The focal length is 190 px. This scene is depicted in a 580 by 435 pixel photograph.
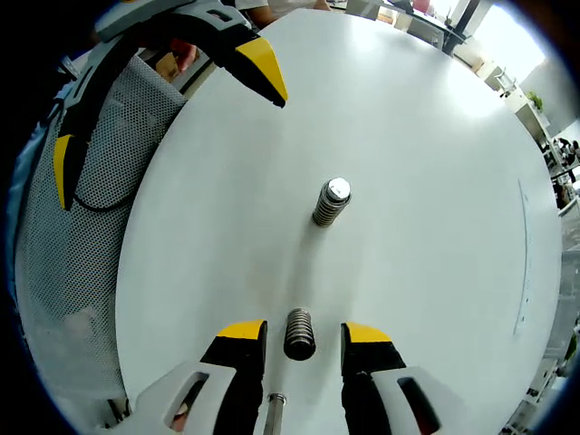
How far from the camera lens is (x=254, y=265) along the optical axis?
0.14 meters

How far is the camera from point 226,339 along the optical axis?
0.08 metres

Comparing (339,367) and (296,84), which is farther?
(296,84)

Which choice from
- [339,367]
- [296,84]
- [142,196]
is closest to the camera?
[339,367]

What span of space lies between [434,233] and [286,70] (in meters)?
0.26

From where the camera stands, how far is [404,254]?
0.479 ft

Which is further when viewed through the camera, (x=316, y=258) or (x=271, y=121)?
(x=271, y=121)

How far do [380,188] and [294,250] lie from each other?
9.1 cm

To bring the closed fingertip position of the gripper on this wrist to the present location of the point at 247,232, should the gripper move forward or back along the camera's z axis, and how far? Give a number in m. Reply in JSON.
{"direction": "forward", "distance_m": 0.021}

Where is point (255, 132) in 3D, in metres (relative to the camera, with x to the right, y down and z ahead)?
(-0.042, -0.095, 0.162)

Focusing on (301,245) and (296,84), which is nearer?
(301,245)

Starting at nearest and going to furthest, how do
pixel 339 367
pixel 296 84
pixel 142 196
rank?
1. pixel 339 367
2. pixel 142 196
3. pixel 296 84

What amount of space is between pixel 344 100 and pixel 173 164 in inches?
7.69

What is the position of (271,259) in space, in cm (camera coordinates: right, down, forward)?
(-2.1, 2.0, 14.3)

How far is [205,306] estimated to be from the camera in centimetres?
13.5

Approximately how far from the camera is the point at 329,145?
0.16 m

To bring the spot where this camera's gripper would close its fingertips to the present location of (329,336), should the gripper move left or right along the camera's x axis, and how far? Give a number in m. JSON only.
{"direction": "right", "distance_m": 0.020}

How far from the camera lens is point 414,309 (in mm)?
138

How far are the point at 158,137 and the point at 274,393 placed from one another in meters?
0.31

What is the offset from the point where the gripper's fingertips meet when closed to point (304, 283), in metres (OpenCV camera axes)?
(0.000, -0.024, 0.016)

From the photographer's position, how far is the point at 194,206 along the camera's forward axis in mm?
149

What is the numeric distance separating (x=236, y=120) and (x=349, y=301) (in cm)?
19.8

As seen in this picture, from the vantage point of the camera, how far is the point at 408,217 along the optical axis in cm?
15.1

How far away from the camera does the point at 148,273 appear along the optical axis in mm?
138

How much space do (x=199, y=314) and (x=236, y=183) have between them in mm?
115

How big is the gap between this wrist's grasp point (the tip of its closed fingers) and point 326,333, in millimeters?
26

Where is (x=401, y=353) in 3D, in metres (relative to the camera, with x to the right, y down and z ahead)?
(0.092, 0.110, 0.131)
